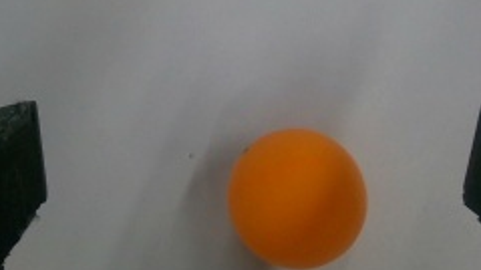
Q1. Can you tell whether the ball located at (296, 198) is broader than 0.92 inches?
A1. Yes.

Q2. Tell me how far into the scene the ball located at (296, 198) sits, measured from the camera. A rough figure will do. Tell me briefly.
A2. About 5 inches.

